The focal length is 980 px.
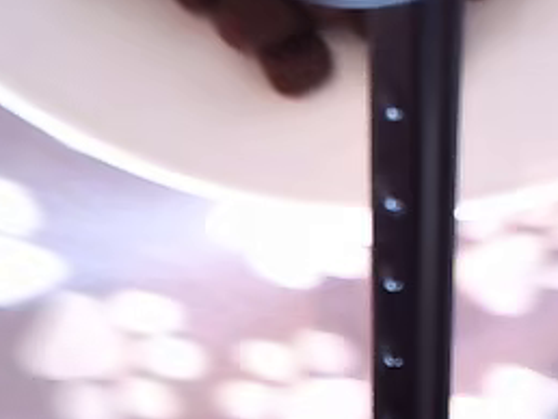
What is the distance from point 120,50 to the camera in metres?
0.129

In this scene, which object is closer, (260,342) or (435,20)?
(435,20)

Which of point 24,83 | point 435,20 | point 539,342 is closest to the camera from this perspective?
point 435,20

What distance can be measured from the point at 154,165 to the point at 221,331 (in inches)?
2.98

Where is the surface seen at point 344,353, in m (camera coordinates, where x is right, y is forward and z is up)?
(0.013, 0.196, -0.029)

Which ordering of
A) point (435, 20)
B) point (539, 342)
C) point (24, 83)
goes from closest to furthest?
point (435, 20) < point (24, 83) < point (539, 342)

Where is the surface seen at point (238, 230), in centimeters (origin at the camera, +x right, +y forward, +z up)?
(-0.7, 18.7, -0.4)

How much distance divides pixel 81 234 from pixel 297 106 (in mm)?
74

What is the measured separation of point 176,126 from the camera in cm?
12.9

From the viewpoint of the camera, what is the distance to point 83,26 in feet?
0.420

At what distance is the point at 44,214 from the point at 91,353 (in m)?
0.032

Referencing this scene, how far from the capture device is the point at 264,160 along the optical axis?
129 millimetres

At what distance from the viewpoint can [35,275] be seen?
0.194 m

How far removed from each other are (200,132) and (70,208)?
0.211 feet

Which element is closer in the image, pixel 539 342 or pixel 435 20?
pixel 435 20

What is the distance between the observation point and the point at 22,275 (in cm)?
19.4

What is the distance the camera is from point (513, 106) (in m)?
0.122

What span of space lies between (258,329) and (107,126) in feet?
0.260

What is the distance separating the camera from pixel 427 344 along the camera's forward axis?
0.344 ft

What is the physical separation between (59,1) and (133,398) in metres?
0.101

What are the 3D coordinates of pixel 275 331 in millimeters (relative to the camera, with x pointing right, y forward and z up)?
(-1, 197, -25)

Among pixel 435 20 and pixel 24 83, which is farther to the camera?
pixel 24 83

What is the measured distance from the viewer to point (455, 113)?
0.315ft
